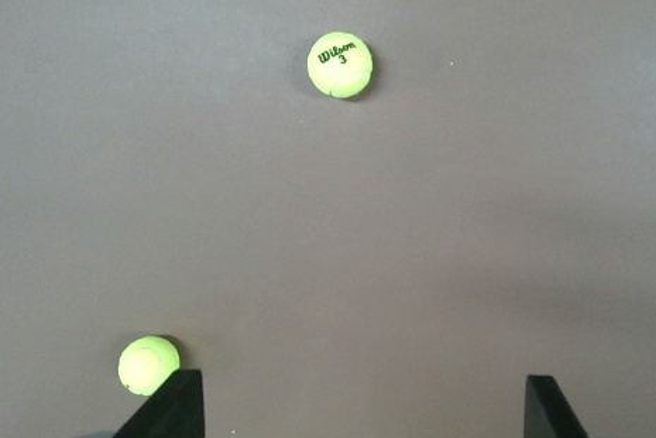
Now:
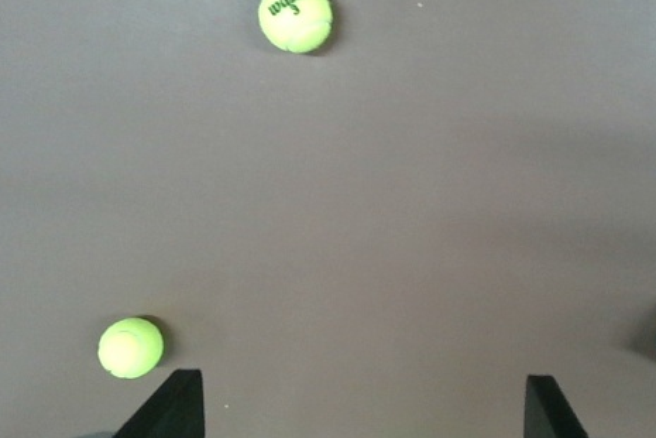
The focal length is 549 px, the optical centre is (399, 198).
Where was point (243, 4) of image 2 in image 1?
[290, 51]
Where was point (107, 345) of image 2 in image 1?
[127, 361]
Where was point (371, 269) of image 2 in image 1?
[387, 303]
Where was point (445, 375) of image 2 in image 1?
[449, 413]
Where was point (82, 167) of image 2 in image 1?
[123, 188]
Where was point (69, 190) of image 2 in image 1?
[108, 208]
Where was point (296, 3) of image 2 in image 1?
[344, 54]
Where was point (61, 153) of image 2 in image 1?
[105, 173]
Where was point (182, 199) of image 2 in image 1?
[214, 225]
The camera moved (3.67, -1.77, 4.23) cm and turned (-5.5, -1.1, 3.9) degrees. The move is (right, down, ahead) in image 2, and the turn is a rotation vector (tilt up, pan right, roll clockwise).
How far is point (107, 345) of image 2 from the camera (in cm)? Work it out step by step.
Same point in image 1: (127, 361)
Lens distortion: small
With the camera's turn undone = (127, 361) rotated by (5.5, 1.1, -3.9) degrees = (156, 321)
Shift in x = 156 − 107 = 49 px
Pixels from centre = 156 − 399 = -243 px
Depth = (focal length × move right − pixels from centre × move ahead) / shift = (549 × 3.67 − (-243) × 4.23) / 49 = (2014.83 − (-1027.89)) / 49 = 3042.72 / 49 = 62.1 cm
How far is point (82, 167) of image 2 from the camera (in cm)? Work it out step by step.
Same point in image 1: (123, 188)
Lens distortion: small
With the camera's turn undone = (123, 188) rotated by (5.5, 1.1, -3.9) degrees = (133, 154)
Shift in x = 133 − 82 = 51 px
Pixels from centre = 133 − 399 = -266 px
Depth = (focal length × move right − pixels from centre × move ahead) / shift = (549 × 3.67 − (-266) × 4.23) / 51 = (2014.83 − (-1125.18)) / 51 = 3140.01 / 51 = 61.6 cm
